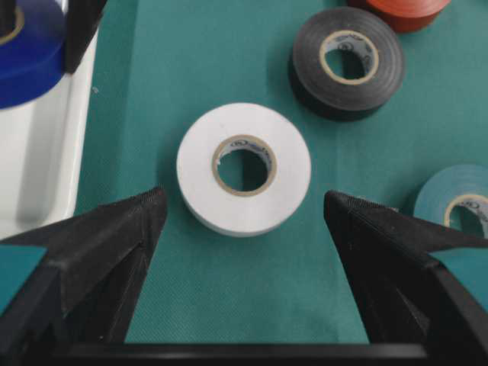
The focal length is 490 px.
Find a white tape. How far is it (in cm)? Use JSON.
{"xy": [286, 171], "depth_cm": 27.0}
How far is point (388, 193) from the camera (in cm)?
29.2
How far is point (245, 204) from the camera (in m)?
0.264
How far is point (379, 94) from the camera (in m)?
0.288
